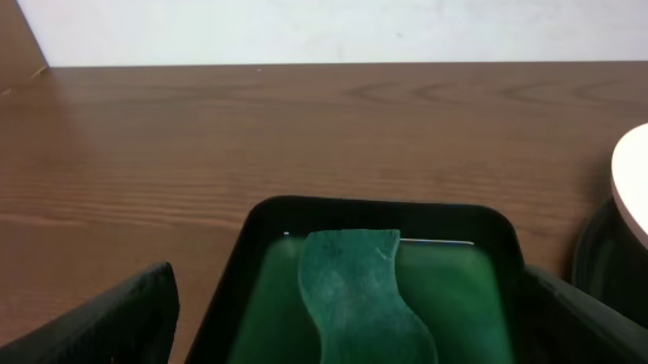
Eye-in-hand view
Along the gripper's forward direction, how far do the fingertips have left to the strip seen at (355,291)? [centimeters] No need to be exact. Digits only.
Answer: 11
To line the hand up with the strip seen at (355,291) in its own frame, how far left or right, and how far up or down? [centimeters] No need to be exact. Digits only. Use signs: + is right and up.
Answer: [1, -11]
